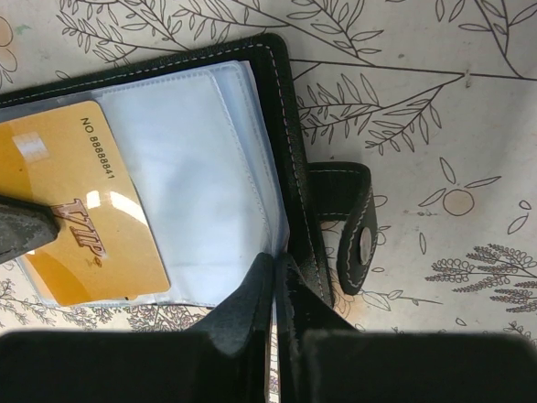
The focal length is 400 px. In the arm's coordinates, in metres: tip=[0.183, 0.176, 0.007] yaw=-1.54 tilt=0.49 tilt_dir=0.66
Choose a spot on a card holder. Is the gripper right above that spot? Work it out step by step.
Card holder: pixel (339, 179)
Where the gripper would land: (279, 254)
Gap right in the picture ≈ 0.022 m
Gap up in the picture ≈ 0.035 m
Picture right, in the arm's axes = (cos(yaw), sin(yaw)) = (cos(-1.54), sin(-1.54)) = (0.031, -1.000)
Picture up, in the arm's axes = (-sin(yaw), cos(yaw)) = (1.000, 0.031)
Move = gap right · picture right + gap up · picture up = 0.022 · (0.031, -1.000) + 0.035 · (1.000, 0.031) = (0.036, -0.021) m
Target = tip + move = (0.183, 0.176) + (0.036, -0.021) = (0.219, 0.155) m
Distance to move = √(0.036² + (-0.021)²) = 0.042 m
Lined up (within 0.02 m)? 0.042 ≥ 0.02, so no
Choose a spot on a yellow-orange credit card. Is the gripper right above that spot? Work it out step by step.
Yellow-orange credit card: pixel (43, 157)
Where the gripper would land: (279, 254)
Gap right in the picture ≈ -0.086 m
Gap up in the picture ≈ 0.037 m
Picture right, in the arm's axes = (cos(yaw), sin(yaw)) = (cos(-1.54), sin(-1.54)) = (0.031, -1.000)
Picture up, in the arm's axes = (-sin(yaw), cos(yaw)) = (1.000, 0.031)
Move = gap right · picture right + gap up · picture up = -0.086 · (0.031, -1.000) + 0.037 · (1.000, 0.031) = (0.034, 0.087) m
Target = tip + move = (0.183, 0.176) + (0.034, 0.087) = (0.217, 0.263) m
Distance to move = √(0.034² + 0.087²) = 0.093 m
Lined up (within 0.02 m)? 0.093 ≥ 0.02, so no
